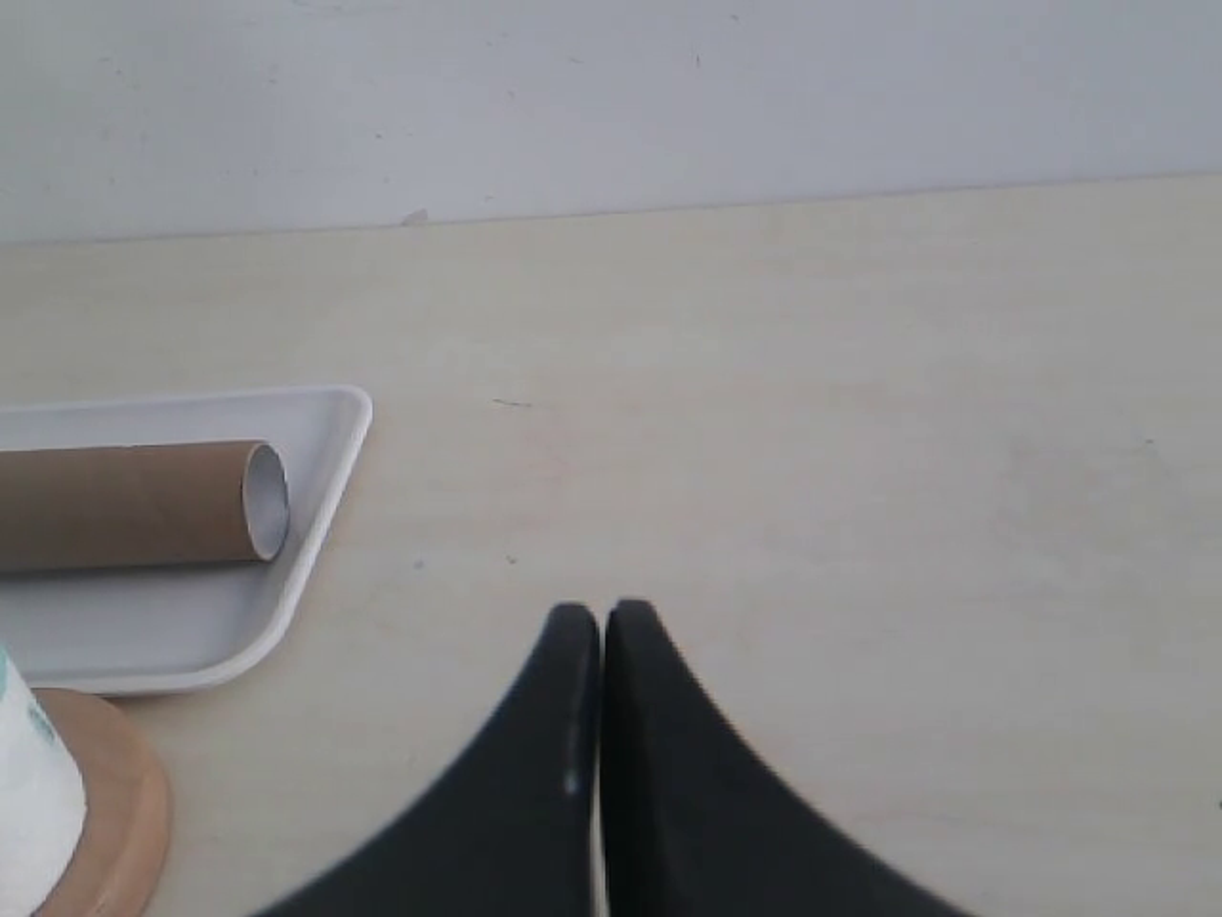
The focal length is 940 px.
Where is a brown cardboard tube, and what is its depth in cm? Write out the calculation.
Position in the image: (188, 501)
Endpoints: (140, 445), (145, 563)
Size in the image = sqrt((145 - 140)^2 + (563 - 445)^2) = 118 px
True size: about 4.9 cm
Distance = focal length * true size / size in the image = 940 * 4.9 / 118 = 39.0 cm
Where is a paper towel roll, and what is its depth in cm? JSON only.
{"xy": [41, 778], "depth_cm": 27.1}
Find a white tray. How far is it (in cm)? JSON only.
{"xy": [146, 631], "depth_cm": 37.8}
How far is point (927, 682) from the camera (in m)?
0.318
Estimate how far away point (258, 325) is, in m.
0.592
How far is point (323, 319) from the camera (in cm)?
59.0
